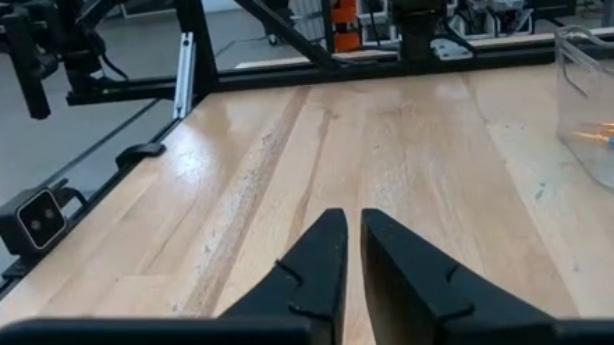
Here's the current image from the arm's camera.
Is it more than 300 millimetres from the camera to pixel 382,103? Yes
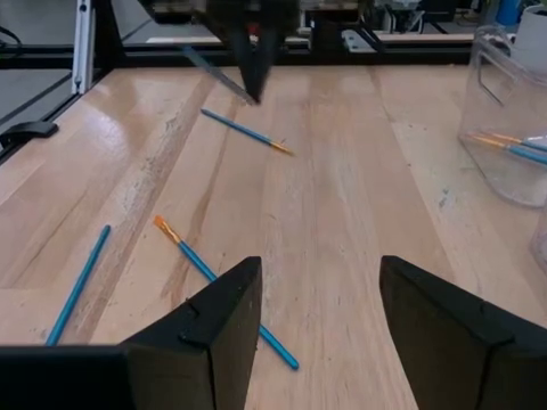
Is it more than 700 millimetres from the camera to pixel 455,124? No
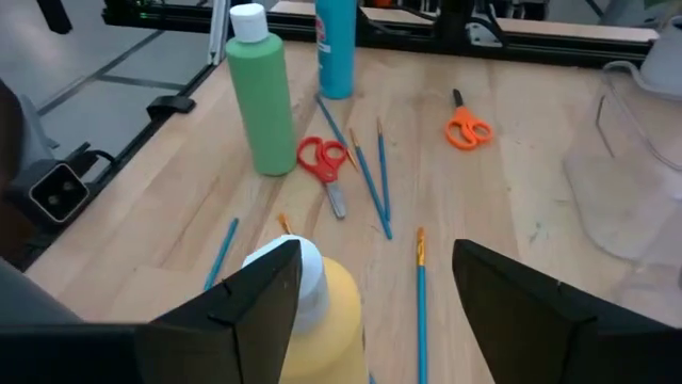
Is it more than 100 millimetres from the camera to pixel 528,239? Yes
